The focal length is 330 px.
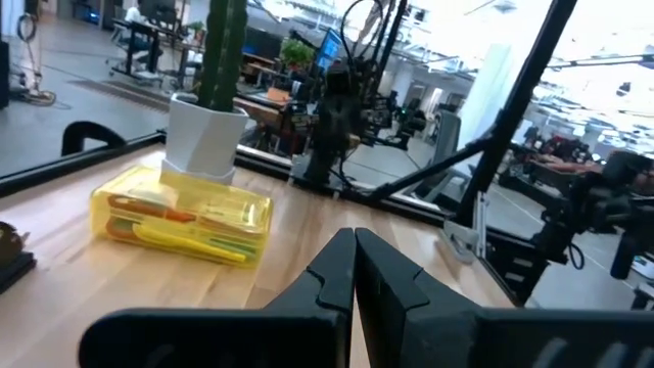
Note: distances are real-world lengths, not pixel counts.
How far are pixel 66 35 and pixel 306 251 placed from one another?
669.3cm

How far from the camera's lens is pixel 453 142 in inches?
95.57

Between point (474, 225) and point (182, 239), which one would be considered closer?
point (182, 239)

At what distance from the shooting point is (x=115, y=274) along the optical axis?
1.096 ft

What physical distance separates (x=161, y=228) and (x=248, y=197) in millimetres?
124

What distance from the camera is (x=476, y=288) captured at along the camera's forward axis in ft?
1.801

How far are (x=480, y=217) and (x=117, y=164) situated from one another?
0.728 m

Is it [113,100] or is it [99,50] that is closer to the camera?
[113,100]

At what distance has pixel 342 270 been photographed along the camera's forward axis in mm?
74

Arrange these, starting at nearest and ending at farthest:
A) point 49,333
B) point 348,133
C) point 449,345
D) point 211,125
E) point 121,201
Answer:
point 449,345 → point 49,333 → point 121,201 → point 211,125 → point 348,133

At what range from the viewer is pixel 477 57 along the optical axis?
4896mm

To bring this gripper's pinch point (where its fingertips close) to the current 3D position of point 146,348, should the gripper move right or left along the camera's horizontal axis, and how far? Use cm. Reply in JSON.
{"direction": "left", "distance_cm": 2.9}

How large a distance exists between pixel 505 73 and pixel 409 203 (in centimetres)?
487.9

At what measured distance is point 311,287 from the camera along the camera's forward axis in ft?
0.216

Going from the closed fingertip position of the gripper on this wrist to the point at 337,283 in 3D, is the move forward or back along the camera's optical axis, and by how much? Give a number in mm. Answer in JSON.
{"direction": "back", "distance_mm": 42}

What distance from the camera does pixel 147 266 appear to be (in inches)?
14.17

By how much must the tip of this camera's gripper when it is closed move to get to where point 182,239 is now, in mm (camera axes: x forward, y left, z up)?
(280, 183, -43)

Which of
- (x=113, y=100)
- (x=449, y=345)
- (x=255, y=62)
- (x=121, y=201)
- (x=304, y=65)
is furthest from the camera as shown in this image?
(x=255, y=62)

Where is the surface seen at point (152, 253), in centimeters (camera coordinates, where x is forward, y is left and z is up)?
(38.2, 20.5, -7.7)

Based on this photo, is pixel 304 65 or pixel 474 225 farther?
pixel 304 65

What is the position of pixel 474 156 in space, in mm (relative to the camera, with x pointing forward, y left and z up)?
(731, -322, 66)

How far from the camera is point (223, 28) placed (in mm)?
552

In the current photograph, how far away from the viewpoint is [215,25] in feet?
1.816

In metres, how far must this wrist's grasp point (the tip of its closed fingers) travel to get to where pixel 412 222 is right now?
0.682

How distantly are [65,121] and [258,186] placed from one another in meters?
3.319

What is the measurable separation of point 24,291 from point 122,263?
0.081 meters

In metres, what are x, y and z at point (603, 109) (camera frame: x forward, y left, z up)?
(4.467, -3.746, 1.050)
